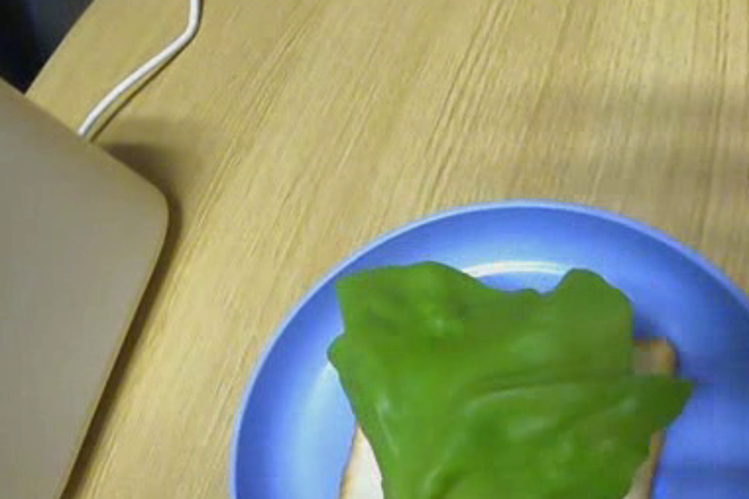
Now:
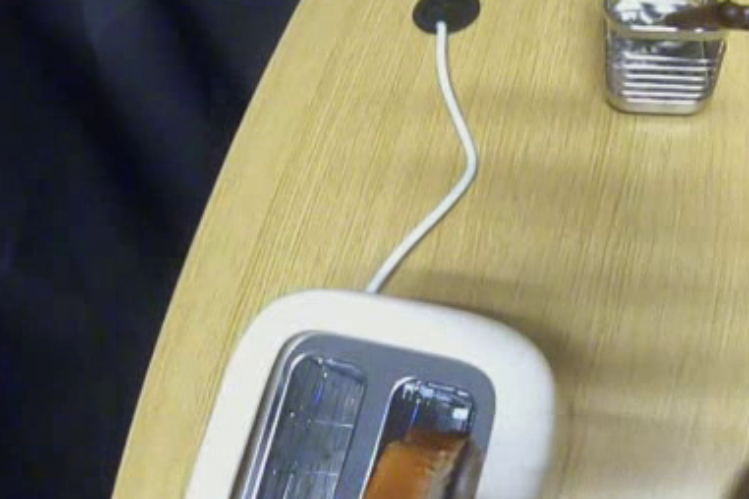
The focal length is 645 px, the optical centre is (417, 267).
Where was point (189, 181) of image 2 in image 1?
hidden
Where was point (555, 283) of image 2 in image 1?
[212, 118]
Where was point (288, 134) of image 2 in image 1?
[89, 37]
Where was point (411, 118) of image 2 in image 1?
[170, 10]
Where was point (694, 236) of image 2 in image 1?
[347, 66]
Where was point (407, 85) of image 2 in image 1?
out of view
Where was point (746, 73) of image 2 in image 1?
out of view
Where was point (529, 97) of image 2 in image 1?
out of view
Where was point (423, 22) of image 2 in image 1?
out of view
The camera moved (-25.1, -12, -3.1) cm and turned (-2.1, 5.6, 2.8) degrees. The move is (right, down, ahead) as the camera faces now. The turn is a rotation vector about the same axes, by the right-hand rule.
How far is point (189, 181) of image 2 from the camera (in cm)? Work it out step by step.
In image 1: hidden, so can't triangulate
Depth ≈ 88.0 cm
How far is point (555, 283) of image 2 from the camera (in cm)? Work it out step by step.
In image 1: (212, 118)
Lens distortion: too large to triangulate
Depth ≈ 38.6 cm
